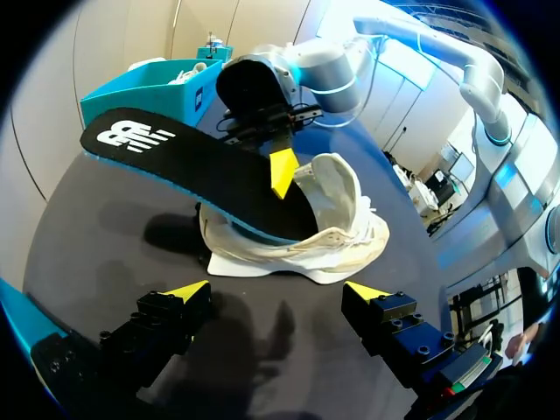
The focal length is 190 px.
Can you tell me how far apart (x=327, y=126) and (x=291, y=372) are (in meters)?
0.671

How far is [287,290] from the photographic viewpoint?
23.0 centimetres

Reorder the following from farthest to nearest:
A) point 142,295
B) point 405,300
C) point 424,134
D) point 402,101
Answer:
point 424,134
point 402,101
point 142,295
point 405,300

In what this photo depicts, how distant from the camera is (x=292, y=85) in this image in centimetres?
24.0

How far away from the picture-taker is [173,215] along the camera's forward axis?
0.247 meters

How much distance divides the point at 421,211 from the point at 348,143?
1990mm

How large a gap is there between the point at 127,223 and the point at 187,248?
113mm

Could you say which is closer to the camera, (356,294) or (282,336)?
(356,294)

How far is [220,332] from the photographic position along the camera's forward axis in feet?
0.581

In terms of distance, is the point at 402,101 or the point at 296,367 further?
the point at 402,101

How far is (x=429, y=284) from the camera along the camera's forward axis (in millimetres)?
296

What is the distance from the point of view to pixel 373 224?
239 millimetres

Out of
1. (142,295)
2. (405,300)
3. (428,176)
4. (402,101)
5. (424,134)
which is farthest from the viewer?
(428,176)

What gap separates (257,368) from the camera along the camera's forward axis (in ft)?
0.524

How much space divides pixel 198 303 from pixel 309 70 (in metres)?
0.346

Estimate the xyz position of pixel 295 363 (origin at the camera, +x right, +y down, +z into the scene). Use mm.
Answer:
(21, 184, 173)

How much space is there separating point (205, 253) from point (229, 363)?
0.146 metres

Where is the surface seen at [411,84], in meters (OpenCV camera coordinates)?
(1.587, -1.545, 1.341)

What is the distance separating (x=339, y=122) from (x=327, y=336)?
2.368 ft

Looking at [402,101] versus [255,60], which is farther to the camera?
[402,101]

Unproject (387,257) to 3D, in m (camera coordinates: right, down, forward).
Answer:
(0.212, 0.084, 0.308)

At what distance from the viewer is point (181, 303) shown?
71 mm

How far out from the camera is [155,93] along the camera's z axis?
8.95 inches
